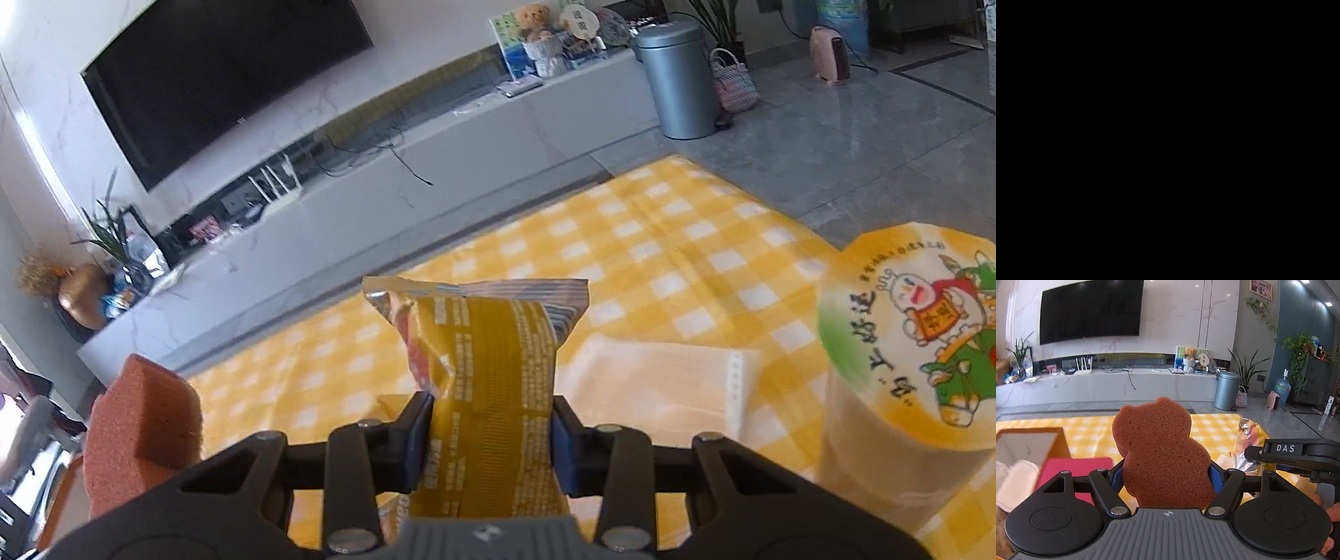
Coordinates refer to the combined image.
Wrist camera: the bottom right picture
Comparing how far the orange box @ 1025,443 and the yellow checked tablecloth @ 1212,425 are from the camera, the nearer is the orange box.
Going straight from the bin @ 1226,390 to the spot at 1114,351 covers 124 centimetres.
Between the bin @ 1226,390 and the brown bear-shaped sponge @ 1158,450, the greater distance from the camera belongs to the bin.
